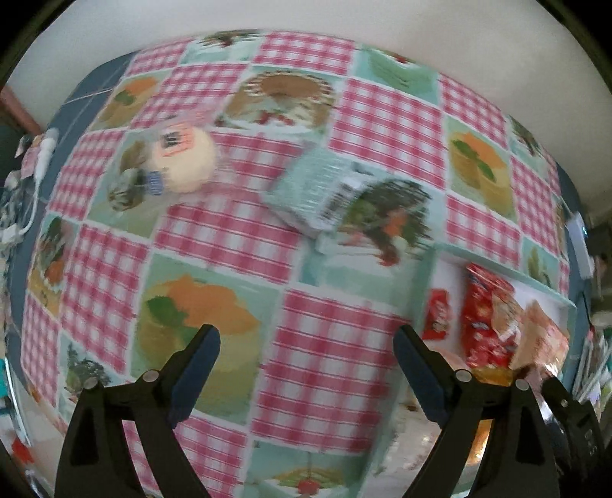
Is point (x=473, y=300) further away from the camera than point (x=391, y=171)?
No

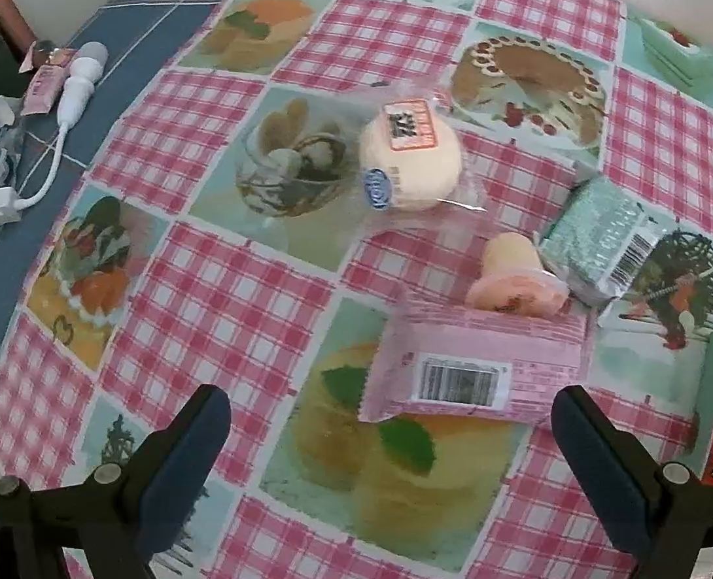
Is point (x=336, y=11) further away from the camera than point (x=220, y=281)?
Yes

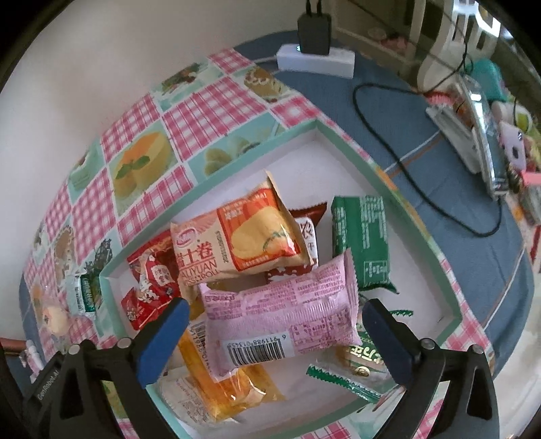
Is point (x=219, y=182) further away from the camera than point (x=354, y=342)?
Yes

